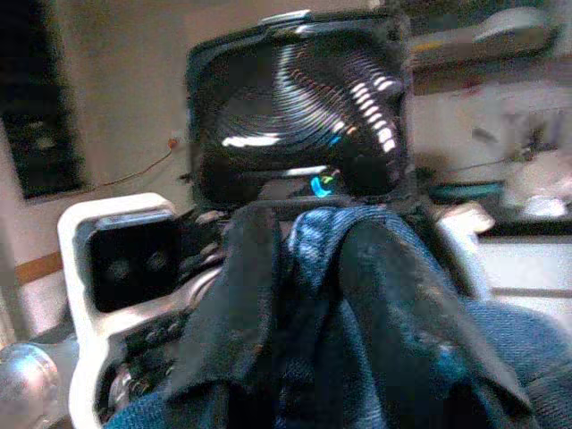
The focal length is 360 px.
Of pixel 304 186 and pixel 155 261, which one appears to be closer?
pixel 155 261

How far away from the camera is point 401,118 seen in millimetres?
631

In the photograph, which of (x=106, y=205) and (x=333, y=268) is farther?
(x=106, y=205)

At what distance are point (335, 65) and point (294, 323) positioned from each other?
2.048ft

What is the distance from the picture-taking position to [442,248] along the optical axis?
464 mm

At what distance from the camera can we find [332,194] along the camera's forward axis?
672 millimetres

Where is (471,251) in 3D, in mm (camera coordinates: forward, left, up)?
(432, -221, -49)

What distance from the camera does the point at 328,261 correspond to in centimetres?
8.8

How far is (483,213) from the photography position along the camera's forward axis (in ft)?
3.79

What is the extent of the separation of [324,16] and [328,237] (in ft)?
2.17

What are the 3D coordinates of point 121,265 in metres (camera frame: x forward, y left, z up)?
(0.161, 0.073, -0.025)

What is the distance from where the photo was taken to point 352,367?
0.09 metres

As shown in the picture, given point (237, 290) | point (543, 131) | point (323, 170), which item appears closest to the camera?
point (237, 290)

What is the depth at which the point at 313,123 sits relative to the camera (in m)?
0.64

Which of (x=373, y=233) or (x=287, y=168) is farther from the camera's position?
(x=287, y=168)

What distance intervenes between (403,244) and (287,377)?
4.3cm

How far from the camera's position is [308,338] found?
9.0 cm

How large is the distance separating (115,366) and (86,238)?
0.06m

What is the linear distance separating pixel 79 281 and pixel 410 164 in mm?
593

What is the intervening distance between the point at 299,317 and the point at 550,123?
59.56 inches

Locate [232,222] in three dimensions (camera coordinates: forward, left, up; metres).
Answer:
(0.090, 0.013, -0.003)

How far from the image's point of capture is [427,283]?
6.5 centimetres

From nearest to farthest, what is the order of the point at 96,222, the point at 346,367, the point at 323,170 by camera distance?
the point at 346,367 < the point at 96,222 < the point at 323,170
